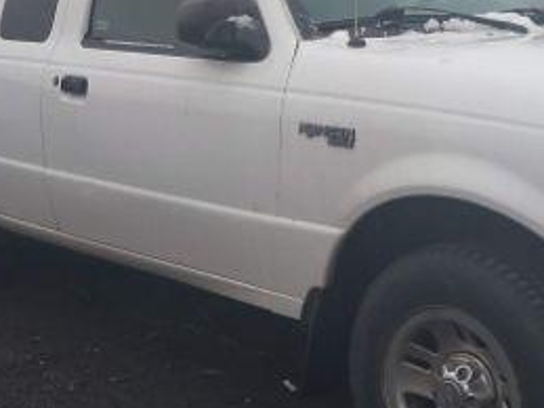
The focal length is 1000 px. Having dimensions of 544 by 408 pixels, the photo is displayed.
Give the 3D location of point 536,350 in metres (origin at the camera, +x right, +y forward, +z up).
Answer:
(0.68, 2.55, -0.38)

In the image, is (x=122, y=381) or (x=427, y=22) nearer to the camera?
(x=427, y=22)

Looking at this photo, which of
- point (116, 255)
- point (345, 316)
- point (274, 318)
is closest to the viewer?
point (345, 316)

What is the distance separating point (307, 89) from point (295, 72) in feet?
0.28

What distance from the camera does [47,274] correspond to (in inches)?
223

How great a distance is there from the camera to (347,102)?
9.75 ft

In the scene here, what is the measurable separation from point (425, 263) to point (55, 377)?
6.41 ft

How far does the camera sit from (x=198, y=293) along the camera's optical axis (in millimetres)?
5240

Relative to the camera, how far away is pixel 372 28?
10.7 ft

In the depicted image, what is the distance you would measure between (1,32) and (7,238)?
7.51 feet

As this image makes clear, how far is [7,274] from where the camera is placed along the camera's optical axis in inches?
223

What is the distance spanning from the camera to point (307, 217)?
3.13 metres

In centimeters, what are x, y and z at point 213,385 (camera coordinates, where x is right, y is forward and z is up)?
(-23, 405, -71)

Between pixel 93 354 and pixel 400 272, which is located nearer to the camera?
pixel 400 272

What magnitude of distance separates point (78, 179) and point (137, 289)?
1.46 meters

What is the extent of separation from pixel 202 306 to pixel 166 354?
669 mm

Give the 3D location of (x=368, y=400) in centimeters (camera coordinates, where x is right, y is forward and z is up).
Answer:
(30, 308, -60)

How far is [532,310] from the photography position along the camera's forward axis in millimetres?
2568

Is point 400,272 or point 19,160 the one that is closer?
point 400,272

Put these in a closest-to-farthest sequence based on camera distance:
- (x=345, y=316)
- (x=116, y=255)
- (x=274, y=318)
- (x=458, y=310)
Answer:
(x=458, y=310) < (x=345, y=316) < (x=116, y=255) < (x=274, y=318)

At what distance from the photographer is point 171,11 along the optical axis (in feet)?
12.0

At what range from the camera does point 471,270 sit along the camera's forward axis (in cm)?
270

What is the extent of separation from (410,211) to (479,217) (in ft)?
0.79
